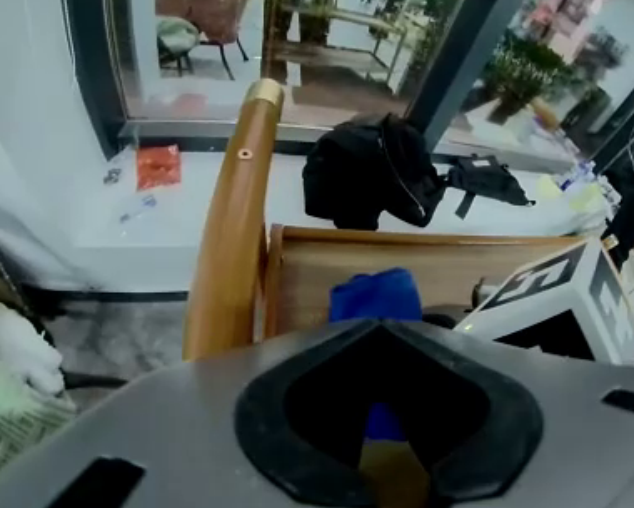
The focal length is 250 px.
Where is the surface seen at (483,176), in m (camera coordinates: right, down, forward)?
(0.587, -0.261, 0.737)

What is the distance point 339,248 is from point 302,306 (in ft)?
0.236

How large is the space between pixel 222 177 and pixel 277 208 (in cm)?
48.9

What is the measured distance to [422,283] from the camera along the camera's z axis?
0.268 meters

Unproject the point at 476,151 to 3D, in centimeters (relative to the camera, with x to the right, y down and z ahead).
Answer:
(61.9, -38.9, 79.7)

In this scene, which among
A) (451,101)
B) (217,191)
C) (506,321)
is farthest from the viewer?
(451,101)

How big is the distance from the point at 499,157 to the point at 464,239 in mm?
919

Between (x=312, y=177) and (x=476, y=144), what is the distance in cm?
77.9

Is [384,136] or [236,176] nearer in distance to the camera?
[236,176]

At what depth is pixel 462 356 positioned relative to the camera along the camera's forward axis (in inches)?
2.82

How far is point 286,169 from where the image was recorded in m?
0.667

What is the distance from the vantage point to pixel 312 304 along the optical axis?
0.798 ft

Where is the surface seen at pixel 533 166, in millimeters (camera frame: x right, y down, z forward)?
(1096, -409, 932)

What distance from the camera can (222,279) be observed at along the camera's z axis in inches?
4.10

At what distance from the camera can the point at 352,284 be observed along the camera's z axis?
0.204 meters

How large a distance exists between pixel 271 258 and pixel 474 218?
737mm

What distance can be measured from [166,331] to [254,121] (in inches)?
35.15

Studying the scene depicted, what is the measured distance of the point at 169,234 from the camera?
0.536 meters

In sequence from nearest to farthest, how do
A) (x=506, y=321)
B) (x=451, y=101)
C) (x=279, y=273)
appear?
(x=506, y=321) < (x=279, y=273) < (x=451, y=101)

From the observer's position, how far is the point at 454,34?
0.418 metres

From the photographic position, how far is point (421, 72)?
1.886 feet

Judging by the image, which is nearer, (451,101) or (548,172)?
(451,101)

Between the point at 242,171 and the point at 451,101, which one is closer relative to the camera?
the point at 242,171
